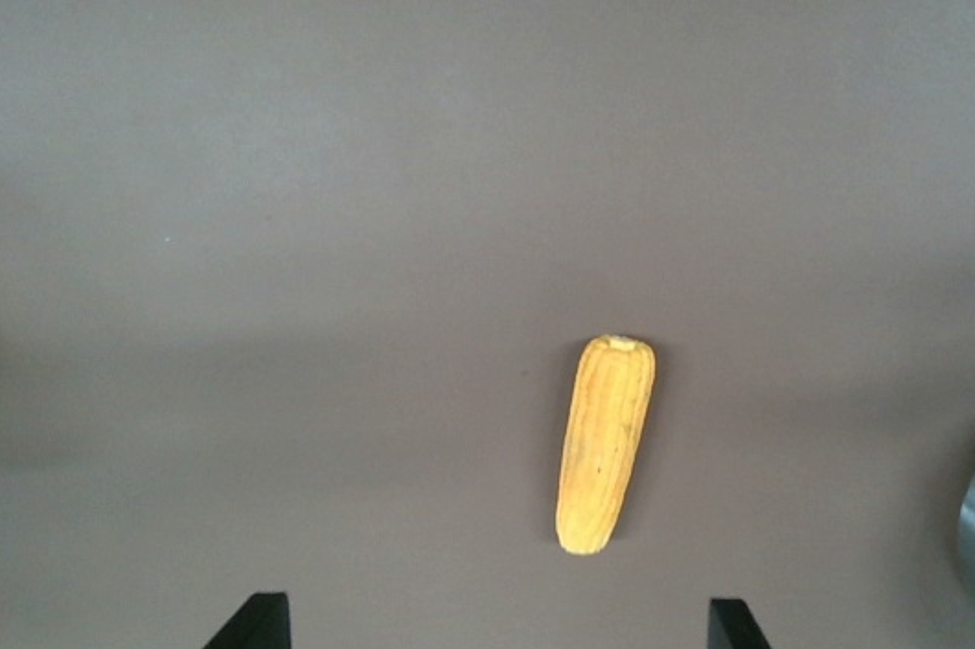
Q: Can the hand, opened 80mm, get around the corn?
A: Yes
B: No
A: A
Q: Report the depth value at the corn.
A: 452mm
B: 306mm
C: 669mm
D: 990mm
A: A
